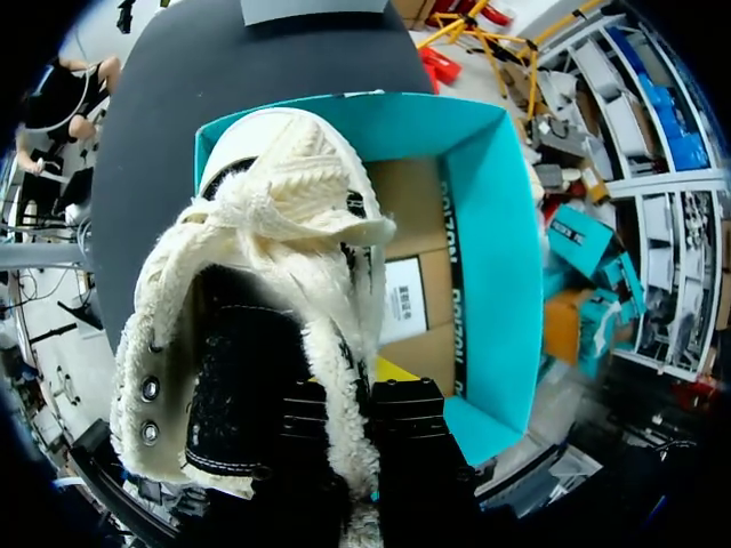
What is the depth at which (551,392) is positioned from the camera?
1207 mm

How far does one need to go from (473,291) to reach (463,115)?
0.21 metres

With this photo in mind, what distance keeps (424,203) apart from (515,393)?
0.28 metres

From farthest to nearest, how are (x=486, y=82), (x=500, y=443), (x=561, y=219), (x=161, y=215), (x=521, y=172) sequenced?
(x=486, y=82) > (x=561, y=219) > (x=161, y=215) > (x=500, y=443) > (x=521, y=172)

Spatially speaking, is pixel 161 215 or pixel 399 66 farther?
pixel 399 66

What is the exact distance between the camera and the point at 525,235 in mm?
202

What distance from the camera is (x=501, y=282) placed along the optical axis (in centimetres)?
24.5

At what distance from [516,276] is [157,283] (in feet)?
0.93

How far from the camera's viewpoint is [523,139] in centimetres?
111.9

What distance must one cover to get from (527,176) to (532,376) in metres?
0.21

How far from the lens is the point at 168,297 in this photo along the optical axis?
57 millimetres

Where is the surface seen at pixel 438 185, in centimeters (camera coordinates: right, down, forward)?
(10.7, -12.4, 32.6)

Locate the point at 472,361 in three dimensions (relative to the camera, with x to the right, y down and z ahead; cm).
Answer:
(15.6, 13.2, 30.8)

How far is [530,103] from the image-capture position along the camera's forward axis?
1.12 m

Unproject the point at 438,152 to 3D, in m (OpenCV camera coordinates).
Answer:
(0.103, -0.165, 0.299)

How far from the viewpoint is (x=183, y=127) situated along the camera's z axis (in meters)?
0.25

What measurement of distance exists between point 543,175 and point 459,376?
1.39 metres

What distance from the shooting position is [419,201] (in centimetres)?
32.3

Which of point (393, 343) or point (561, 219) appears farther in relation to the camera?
point (561, 219)

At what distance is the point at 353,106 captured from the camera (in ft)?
0.54

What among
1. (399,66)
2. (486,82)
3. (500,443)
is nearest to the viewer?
(500,443)

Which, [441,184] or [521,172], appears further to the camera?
[441,184]

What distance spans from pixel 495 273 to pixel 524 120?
1.59m
